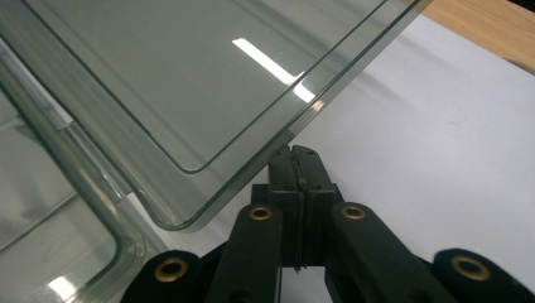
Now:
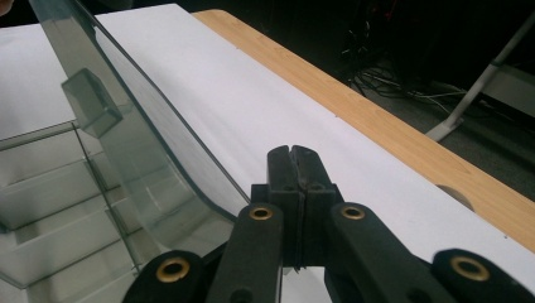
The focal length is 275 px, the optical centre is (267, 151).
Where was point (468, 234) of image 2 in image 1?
out of view
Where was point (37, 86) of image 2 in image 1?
out of view
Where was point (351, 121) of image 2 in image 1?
out of view
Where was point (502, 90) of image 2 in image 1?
out of view
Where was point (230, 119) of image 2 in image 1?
out of view
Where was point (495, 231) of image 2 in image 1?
out of view
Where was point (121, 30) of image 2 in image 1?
out of view
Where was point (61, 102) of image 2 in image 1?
out of view
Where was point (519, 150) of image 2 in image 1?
out of view
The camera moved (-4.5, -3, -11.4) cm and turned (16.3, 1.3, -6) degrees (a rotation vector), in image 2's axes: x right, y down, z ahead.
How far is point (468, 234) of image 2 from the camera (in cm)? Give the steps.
Match in image 1: out of view, so can't triangulate
Depth by eye ≈ 24.1 cm
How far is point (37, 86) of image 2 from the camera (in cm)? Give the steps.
Match in image 1: out of view, so can't triangulate
Depth by eye ≈ 31.2 cm
